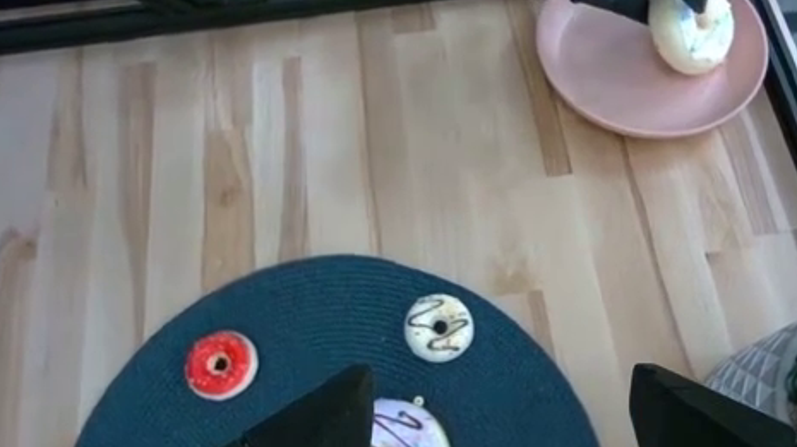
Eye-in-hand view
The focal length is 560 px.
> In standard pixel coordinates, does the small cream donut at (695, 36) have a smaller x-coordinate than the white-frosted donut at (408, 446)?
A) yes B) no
B)
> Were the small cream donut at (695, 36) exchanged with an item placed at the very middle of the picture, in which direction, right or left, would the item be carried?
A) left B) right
B)
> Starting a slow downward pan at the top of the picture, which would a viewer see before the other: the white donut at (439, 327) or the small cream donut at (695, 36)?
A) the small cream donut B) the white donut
A)
